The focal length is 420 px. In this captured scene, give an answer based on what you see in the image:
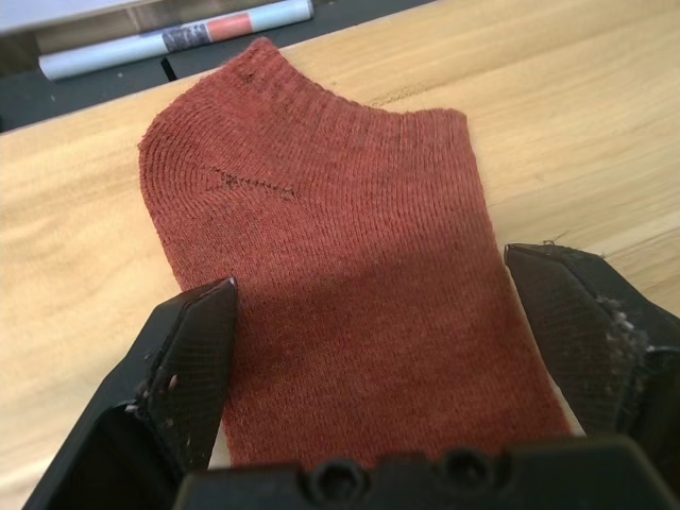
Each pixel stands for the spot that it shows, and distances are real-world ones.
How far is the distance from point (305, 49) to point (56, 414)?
0.424 ft

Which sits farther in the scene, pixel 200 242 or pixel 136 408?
pixel 200 242

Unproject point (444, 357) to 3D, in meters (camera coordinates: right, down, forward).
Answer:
(0.024, 0.024, 0.098)

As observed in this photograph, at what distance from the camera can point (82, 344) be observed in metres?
0.11

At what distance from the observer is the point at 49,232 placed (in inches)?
4.78

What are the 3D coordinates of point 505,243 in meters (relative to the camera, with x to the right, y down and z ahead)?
(0.045, -0.003, 0.115)

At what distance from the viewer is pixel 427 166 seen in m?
0.12

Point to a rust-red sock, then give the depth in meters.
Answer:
[340,275], 0.104 meters

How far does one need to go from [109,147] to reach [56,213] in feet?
0.08

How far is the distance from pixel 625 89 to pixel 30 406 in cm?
20.0

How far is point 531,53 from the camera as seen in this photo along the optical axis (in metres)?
0.14

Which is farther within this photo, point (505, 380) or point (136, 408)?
point (505, 380)

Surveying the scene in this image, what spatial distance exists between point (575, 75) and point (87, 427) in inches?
6.51

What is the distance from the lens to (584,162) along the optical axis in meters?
0.13

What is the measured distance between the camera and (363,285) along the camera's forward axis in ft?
0.34

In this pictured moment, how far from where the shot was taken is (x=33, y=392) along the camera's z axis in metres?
0.11

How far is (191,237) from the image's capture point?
108 millimetres

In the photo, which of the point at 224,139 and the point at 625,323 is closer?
the point at 625,323
